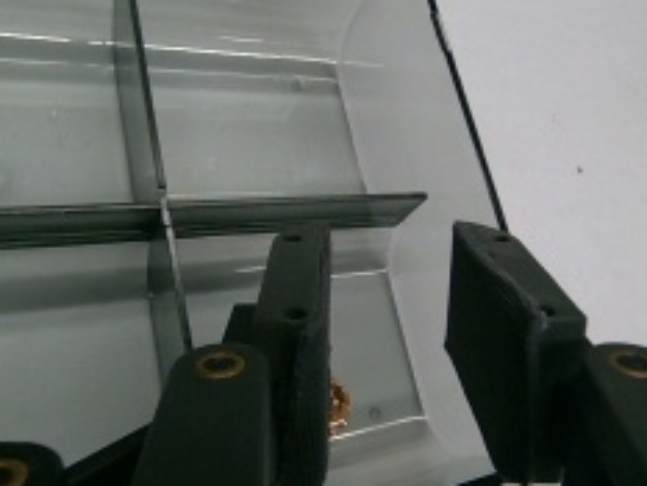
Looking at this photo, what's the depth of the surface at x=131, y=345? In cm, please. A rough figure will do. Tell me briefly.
Around 13 cm.
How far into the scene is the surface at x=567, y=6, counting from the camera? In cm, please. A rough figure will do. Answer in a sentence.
The camera is 23 cm from the surface at x=567, y=6.
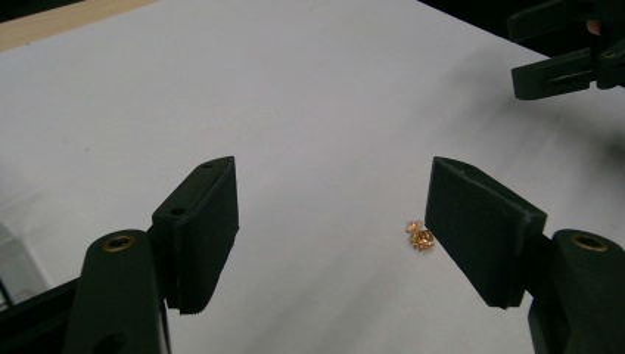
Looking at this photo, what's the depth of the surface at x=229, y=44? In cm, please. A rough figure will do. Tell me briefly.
Around 31 cm.
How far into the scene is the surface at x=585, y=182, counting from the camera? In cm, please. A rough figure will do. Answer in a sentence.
The camera is 25 cm from the surface at x=585, y=182.
